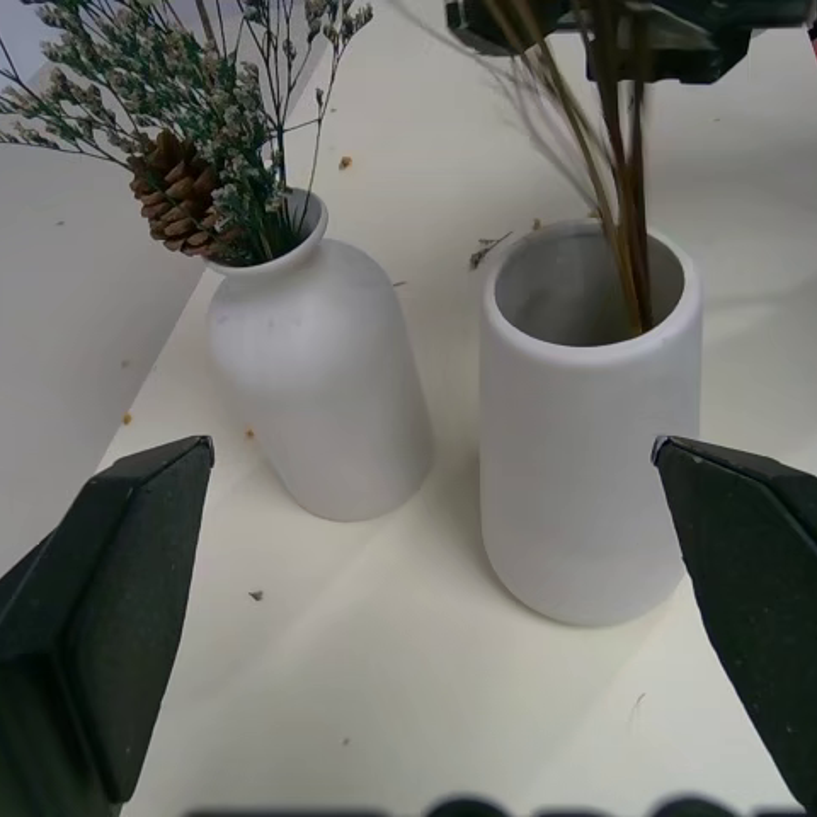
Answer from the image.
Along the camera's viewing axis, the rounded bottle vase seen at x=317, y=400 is 23.2 centimetres out.
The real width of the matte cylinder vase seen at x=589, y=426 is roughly 6.0 centimetres.
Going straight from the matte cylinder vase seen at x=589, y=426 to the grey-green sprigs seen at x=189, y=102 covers 13.2 centimetres.
